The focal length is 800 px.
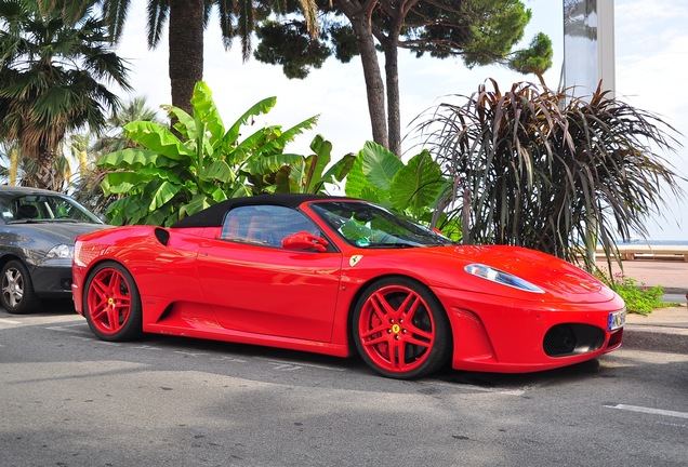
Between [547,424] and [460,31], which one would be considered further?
[460,31]

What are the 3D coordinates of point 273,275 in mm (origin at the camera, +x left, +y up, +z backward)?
(525, -309, -5938)

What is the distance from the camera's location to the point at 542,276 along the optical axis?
549 centimetres

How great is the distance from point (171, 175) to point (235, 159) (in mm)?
1095

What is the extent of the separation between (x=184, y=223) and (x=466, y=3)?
20660 mm

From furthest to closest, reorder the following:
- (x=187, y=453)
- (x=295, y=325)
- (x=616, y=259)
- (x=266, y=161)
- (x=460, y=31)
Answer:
(x=460, y=31)
(x=266, y=161)
(x=616, y=259)
(x=295, y=325)
(x=187, y=453)

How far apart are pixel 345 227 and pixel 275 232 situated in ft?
1.88

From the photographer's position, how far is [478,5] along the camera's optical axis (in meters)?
24.8

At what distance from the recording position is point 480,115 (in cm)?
830

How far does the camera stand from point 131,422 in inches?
173

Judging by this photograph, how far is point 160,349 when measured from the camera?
674 cm

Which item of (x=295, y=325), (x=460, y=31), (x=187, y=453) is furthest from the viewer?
(x=460, y=31)

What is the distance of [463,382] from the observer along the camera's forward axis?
544 cm

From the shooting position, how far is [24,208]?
33.2ft

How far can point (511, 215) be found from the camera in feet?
26.9

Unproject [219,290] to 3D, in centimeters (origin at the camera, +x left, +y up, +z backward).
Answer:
(98, -44, -627)

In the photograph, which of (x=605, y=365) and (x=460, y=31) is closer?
(x=605, y=365)

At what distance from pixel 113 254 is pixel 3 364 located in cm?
138

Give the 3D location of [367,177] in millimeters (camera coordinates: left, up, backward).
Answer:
(-338, 810, -11648)

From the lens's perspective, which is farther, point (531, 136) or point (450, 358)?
point (531, 136)

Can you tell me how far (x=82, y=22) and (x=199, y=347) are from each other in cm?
1653

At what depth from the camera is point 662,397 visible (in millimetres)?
5055

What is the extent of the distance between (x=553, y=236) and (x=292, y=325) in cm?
351
